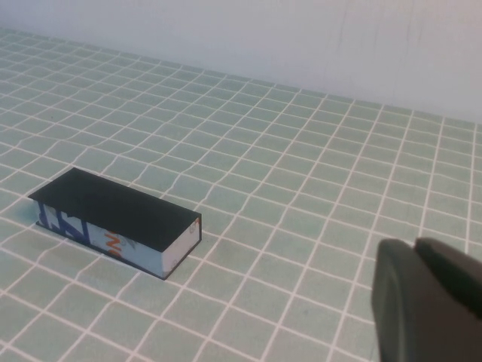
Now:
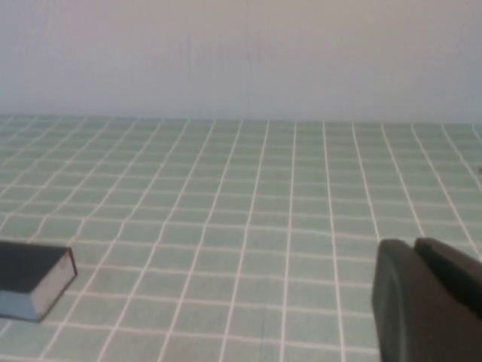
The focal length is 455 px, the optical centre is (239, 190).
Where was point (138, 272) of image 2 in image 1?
[256, 253]
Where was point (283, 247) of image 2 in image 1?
hidden
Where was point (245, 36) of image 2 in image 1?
[410, 17]
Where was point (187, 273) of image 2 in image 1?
[302, 266]
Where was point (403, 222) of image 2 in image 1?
out of view
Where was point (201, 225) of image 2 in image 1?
[323, 218]
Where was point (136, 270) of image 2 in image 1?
[254, 250]
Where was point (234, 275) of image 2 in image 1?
[350, 282]
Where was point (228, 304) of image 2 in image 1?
[340, 312]
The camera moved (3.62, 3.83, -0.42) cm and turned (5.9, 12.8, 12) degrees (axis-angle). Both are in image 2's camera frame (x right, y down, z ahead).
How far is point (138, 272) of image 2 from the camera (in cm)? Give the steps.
Same point in image 1: (256, 253)
Lens distortion: small
With the camera's turn undone = (256, 253) rotated by (-5.9, -12.8, -12) degrees = (172, 308)
Disparity in y = 308 − 272 = 36 px
Pixels from centre = 308 − 190 = 118 px
Depth = (focal length × move down − pixels from centre × move ahead) ÷ disparity = (455 × 3.83 − 118 × (-0.42)) ÷ 36 = (1742.65 − (-49.56)) ÷ 36 = 1792.21 ÷ 36 = 49.8 cm
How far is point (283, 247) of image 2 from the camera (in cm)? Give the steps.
Same point in image 1: hidden, so can't triangulate
Depth ≈ 52.1 cm
